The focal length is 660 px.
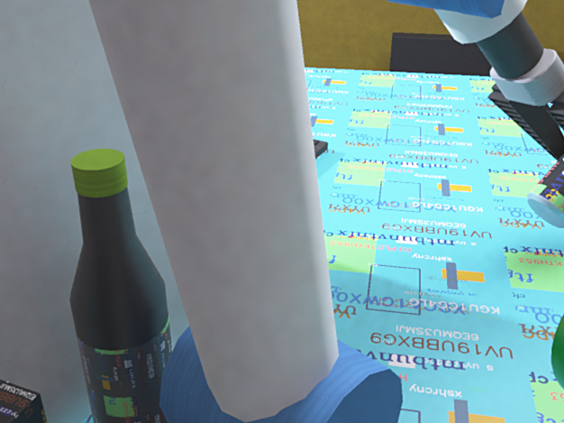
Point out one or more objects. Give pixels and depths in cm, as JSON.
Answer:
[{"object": "bottle", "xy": [117, 300], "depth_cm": 39.8}]

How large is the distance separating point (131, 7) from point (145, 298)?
0.771 feet

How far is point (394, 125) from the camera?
104.1 cm

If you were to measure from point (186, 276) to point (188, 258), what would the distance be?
0.53 inches

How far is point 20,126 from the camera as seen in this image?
1.292ft

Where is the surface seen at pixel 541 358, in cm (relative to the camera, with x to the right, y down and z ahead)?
(22.4, 12.7, 57.1)

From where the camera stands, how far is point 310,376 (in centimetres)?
32.0

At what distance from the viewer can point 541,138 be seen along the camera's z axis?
692mm

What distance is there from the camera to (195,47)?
21.1 centimetres

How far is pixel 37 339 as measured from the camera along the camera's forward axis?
0.453 meters

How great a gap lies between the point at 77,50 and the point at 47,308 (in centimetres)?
17.4

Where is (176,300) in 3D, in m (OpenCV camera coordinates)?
(-0.089, 0.075, 0.555)

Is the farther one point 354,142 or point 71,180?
point 354,142

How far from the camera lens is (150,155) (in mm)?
247

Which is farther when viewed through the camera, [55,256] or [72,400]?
[72,400]

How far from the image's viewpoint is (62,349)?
0.474m

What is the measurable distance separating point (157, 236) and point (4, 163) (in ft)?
0.480

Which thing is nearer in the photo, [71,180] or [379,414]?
[379,414]
